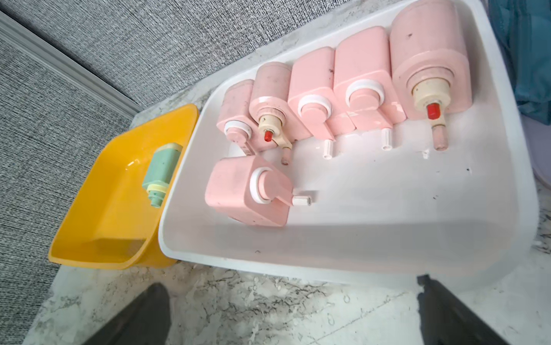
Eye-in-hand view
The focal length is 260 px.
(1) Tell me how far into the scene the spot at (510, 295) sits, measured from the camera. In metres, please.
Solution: 0.171 m
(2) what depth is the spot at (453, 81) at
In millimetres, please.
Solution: 194 mm
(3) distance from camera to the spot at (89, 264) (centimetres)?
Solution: 40.9 cm
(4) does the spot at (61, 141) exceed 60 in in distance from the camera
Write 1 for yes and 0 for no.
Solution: 0
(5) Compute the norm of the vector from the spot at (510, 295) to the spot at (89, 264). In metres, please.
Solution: 0.496 m
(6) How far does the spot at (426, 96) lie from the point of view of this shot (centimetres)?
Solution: 19.0 cm
